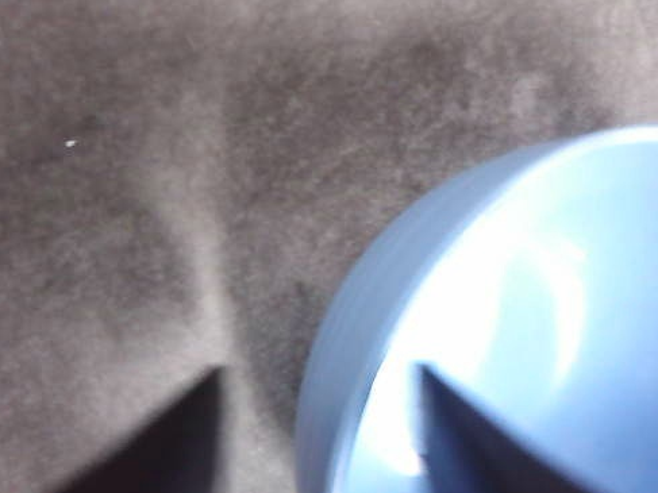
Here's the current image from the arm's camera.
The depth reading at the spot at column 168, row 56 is 13 centimetres.
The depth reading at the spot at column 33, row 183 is 12 centimetres.
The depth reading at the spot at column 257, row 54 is 14 centimetres.
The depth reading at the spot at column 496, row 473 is 10 centimetres.
